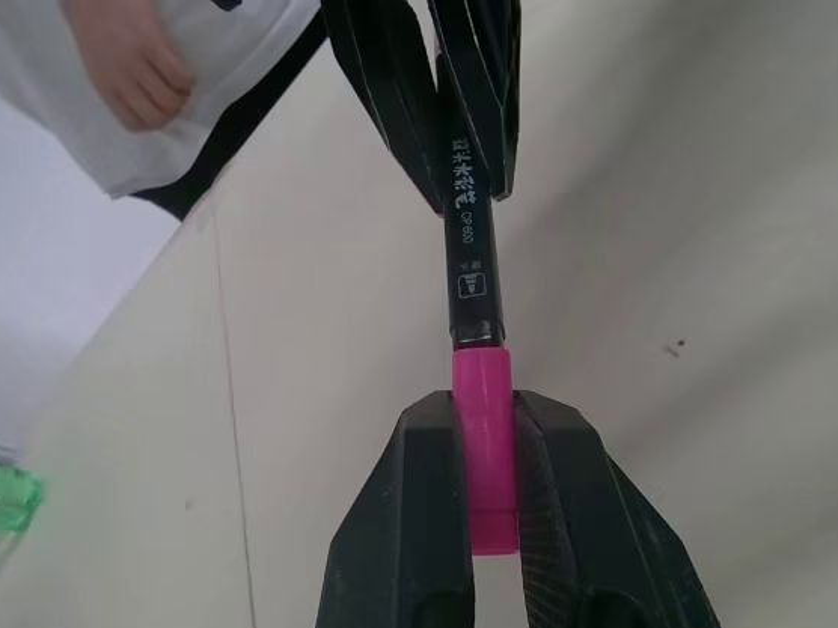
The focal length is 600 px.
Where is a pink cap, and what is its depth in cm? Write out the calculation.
Pixel: (481, 369)
Edge pixels: (479, 348), (493, 555)
Size in pixels = sqrt((493 - 479)**2 + (555 - 348)**2) = 207 px
Real size ~ 3.4 cm
Depth = focal length * real size / size in pixels = 600 * 3.4 / 207 = 9.9 cm
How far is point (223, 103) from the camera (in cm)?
61.5
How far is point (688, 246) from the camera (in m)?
0.186
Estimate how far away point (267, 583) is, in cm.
27.0
